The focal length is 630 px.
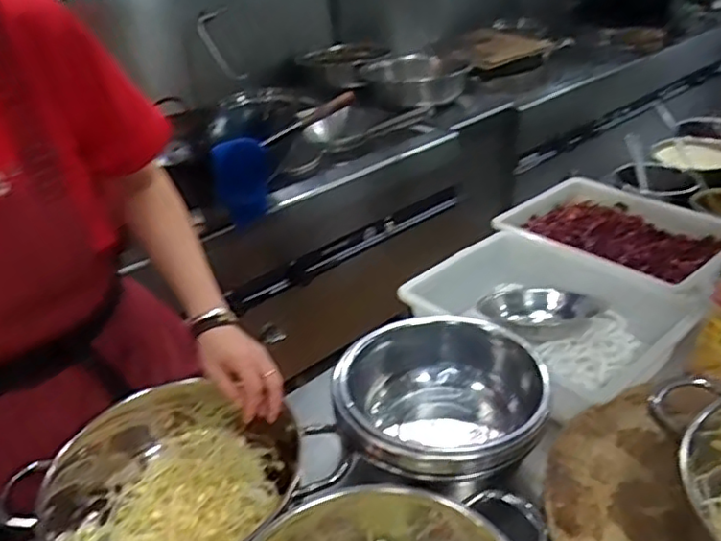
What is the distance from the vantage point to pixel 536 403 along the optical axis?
0.756 m

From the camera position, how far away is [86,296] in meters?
0.739

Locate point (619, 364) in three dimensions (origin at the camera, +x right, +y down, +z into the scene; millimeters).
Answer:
(400, 144, 968)

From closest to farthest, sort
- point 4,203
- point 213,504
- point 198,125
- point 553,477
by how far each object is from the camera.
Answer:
1. point 4,203
2. point 553,477
3. point 213,504
4. point 198,125

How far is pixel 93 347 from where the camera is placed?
784 mm

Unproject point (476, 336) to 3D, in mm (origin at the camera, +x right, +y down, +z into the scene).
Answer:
(158, 90, 857)

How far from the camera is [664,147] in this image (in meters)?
1.509

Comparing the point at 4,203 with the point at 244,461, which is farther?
the point at 244,461

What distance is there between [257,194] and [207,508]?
77.6cm

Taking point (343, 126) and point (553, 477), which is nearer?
point (553, 477)

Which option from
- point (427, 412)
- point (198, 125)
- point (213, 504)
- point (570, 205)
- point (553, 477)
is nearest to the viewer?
point (553, 477)

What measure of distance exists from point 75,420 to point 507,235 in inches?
29.15

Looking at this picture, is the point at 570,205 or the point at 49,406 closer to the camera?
the point at 49,406

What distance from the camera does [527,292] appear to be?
107.0 centimetres

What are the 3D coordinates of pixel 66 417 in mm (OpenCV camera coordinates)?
(-371, 186, 793)

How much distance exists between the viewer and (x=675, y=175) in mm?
1434

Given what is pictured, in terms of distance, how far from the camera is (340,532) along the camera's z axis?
2.421 ft

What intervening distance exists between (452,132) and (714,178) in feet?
3.053

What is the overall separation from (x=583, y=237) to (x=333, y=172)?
815 millimetres

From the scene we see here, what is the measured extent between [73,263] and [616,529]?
2.076 feet

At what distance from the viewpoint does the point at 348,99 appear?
1.577m

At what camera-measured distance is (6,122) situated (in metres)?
0.592

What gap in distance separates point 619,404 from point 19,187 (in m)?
0.715
